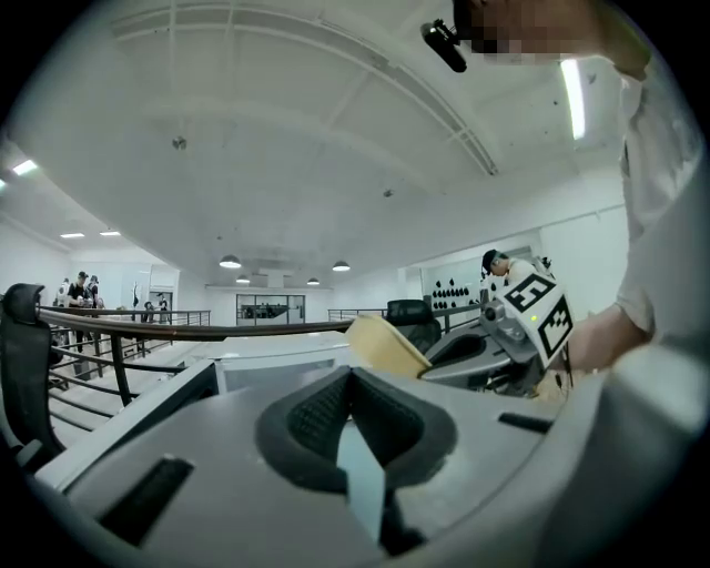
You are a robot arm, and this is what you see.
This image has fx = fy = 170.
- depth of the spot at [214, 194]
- Looks like 255 cm.
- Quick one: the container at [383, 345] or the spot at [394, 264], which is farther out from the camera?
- the spot at [394, 264]
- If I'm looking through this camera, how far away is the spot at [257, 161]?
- Estimated at 216 cm.
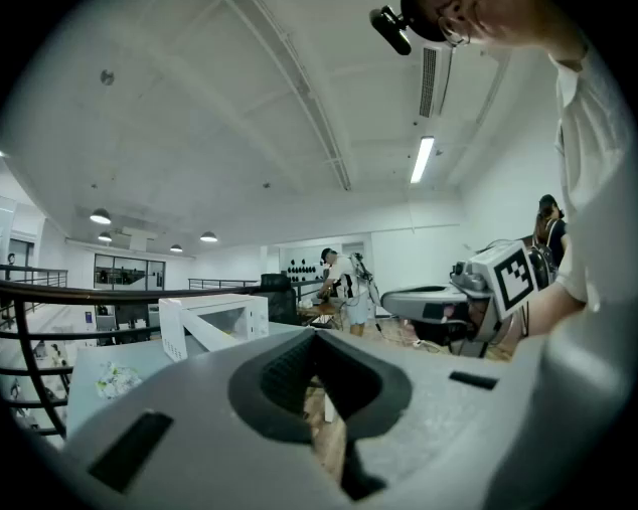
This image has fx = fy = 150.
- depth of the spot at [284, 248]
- Looks like 524 cm.
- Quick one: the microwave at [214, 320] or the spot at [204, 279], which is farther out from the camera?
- the spot at [204, 279]
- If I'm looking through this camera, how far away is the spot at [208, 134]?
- Estimated at 188 cm.
